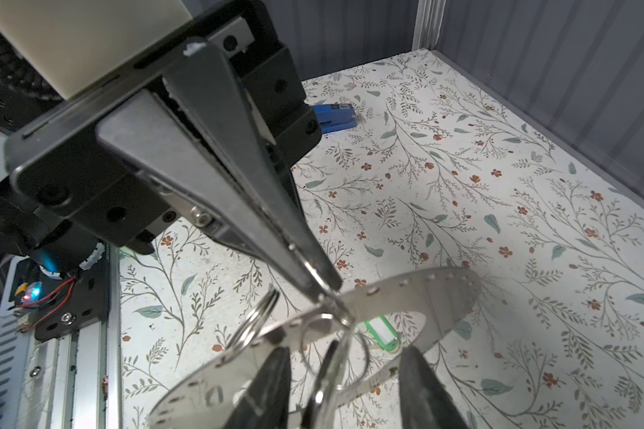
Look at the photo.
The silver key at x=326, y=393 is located 11 millimetres from the end effector's fingertips.
